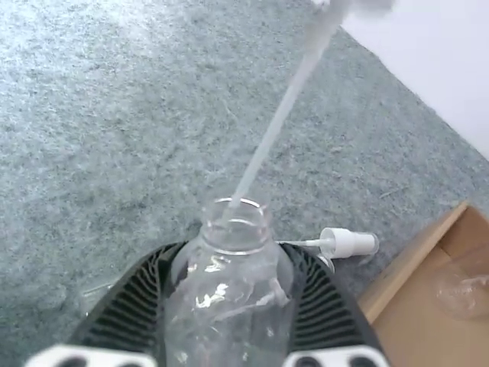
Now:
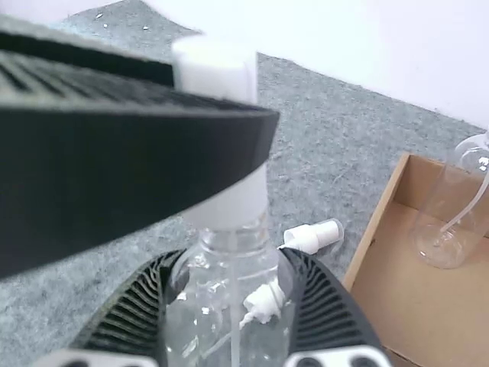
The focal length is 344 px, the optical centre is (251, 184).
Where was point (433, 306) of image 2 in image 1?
[429, 346]
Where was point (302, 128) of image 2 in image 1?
[367, 133]
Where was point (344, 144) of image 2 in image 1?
[401, 163]
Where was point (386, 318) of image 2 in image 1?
[386, 340]
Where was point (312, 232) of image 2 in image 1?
[352, 238]
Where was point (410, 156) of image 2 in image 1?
[468, 207]
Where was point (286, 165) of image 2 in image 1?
[341, 163]
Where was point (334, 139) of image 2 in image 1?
[393, 155]
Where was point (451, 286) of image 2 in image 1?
[451, 335]
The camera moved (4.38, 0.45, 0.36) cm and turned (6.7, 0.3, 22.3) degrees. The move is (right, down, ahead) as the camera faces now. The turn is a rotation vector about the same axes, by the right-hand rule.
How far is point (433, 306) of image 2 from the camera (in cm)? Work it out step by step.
In image 1: (429, 346)
Lens distortion: small
Corrected for the turn = (429, 346) rotated by (-6.7, -0.3, -22.3) degrees = (494, 311)
Disparity in x = 494 - 433 = 61 px
Pixels from centre = 494 - 251 = 243 px
Depth = (focal length * move right - pixels from centre * move ahead) / disparity = (344 * 4.38 - 243 * 0.36) / 61 = (1506.72 - 87.48) / 61 = 1419.24 / 61 = 23.3 cm
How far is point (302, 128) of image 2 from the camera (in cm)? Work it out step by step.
In image 1: (367, 133)
Lens distortion: small
Corrected for the turn = (367, 133) rotated by (-6.7, -0.3, -22.3) degrees = (343, 134)
Disparity in x = 343 - 302 = 41 px
Pixels from centre = 343 - 251 = 92 px
Depth = (focal length * move right - pixels from centre * move ahead) / disparity = (344 * 4.38 - 92 * 0.36) / 41 = (1506.72 - 33.12) / 41 = 1473.6 / 41 = 35.9 cm
